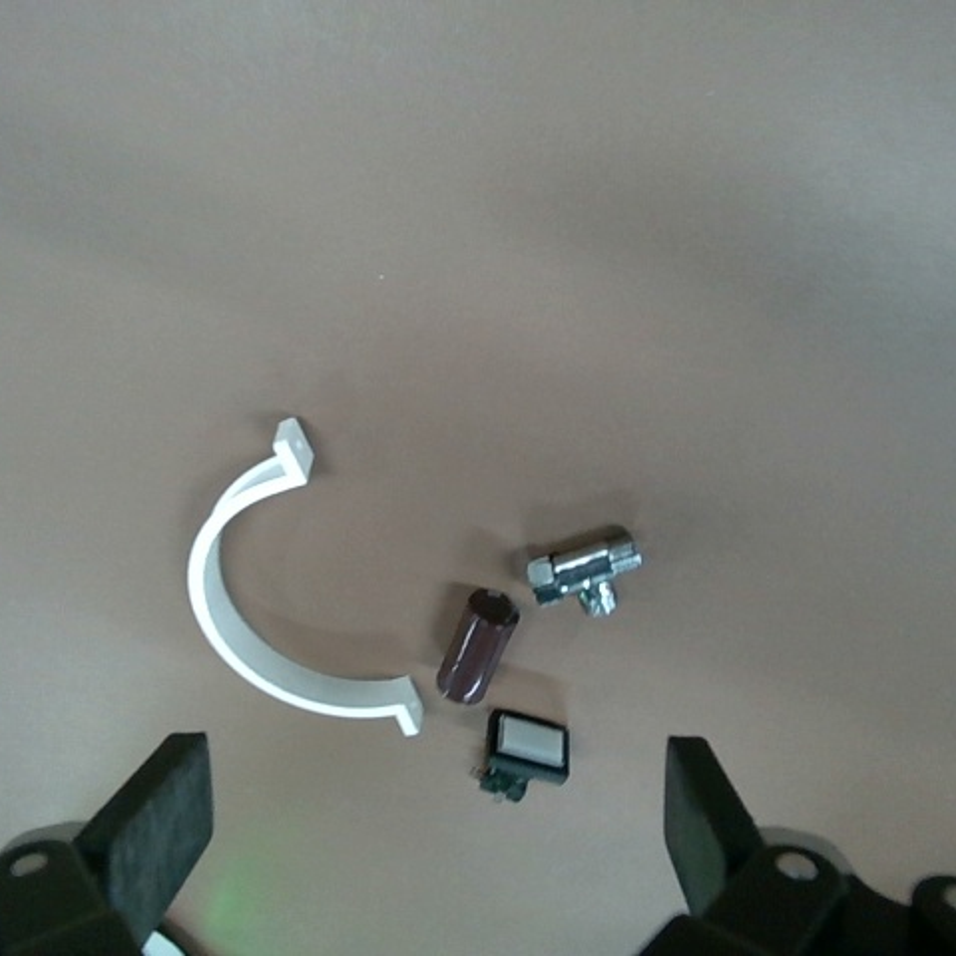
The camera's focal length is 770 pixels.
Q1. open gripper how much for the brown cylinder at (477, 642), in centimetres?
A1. 2.9 centimetres

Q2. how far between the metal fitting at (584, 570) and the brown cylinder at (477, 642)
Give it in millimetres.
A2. 71 millimetres

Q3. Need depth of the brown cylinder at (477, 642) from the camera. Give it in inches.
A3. 16.3 inches

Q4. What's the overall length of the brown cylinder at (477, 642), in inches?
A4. 2.7 inches

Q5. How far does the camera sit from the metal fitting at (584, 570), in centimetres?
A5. 39.5 centimetres

